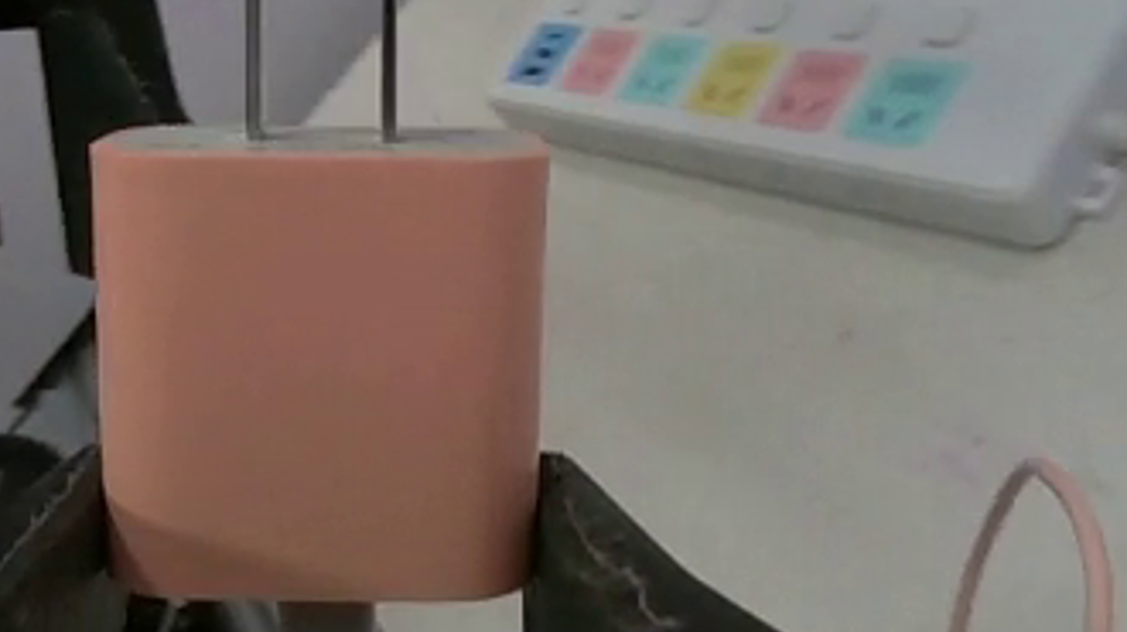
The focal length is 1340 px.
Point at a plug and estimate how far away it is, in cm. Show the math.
Position in the image: (322, 298)
Opposite edges: (97, 295), (541, 295)
Apparent size = 541 - 97 = 444 px
Physical size ~ 4.2 cm
Depth = focal length * physical size / apparent size = 1340 * 4.2 / 444 = 12.7 cm
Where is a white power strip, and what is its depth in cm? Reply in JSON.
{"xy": [913, 104], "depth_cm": 44.6}
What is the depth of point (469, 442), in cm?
12.4
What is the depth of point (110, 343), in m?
0.127
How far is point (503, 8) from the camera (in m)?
0.743
